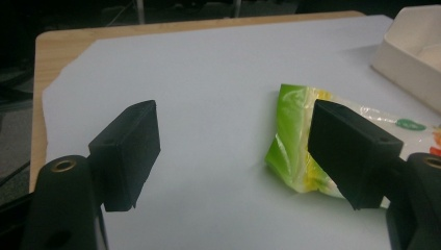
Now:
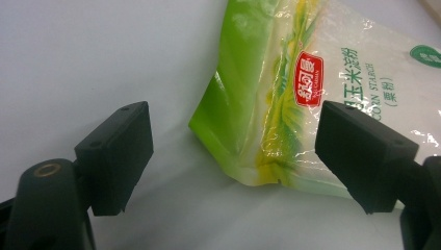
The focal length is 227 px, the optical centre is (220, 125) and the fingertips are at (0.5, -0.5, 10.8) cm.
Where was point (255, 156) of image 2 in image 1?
[302, 177]
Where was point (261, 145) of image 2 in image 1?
[305, 171]
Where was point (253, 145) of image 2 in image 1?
[302, 170]
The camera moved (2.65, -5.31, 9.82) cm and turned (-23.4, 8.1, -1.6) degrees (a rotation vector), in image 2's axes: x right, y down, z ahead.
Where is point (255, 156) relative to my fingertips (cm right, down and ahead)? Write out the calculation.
Match in image 1: (302, 177)
Lens distortion: small
Corrected for the turn = (302, 177) rotated by (23.4, -8.1, 1.6) degrees = (266, 84)
Shift in y = 84 - 156 = -72 px
Pixels from centre = 84 - 125 = -41 px
Depth = (focal length * move down - pixels from centre * move ahead) / shift = (227 * (-5.31) - (-41) * 9.82) / (-72) = (-1205.37 - (-402.62)) / (-72) = -802.75 / (-72) = 11.1 cm
Right of the camera = (x - centre x) * depth / focal length = (255 - 220) * 11.1 / 227 = 1.7 cm
Down from the camera = (y - centre y) * depth / focal length = (156 - 125) * 11.1 / 227 = 1.5 cm
Offset = (right, down, depth) - fingertips = (1.7, 1.5, 11.1) - (0.5, -0.5, 10.8) = (1.2, 2.0, 0.3) cm
Would the fingertips close on that exact spot? no
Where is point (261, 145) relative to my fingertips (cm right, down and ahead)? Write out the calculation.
Match in image 1: (305, 171)
Lens distortion: small
Corrected for the turn = (305, 171) rotated by (23.4, -8.1, 1.6) degrees = (270, 79)
Shift in y = 79 - 145 = -66 px
Pixels from centre = 79 - 125 = -46 px
Depth = (focal length * move down - pixels from centre * move ahead) / shift = (227 * (-5.31) - (-46) * 9.82) / (-66) = (-1205.37 - (-451.72)) / (-66) = -753.65 / (-66) = 11.4 cm
Right of the camera = (x - centre x) * depth / focal length = (261 - 220) * 11.4 / 227 = 2.1 cm
Down from the camera = (y - centre y) * depth / focal length = (145 - 125) * 11.4 / 227 = 1.0 cm
Offset = (right, down, depth) - fingertips = (2.1, 1.0, 11.4) - (0.5, -0.5, 10.8) = (1.6, 1.5, 0.6) cm
Would the fingertips close on that exact spot? maybe
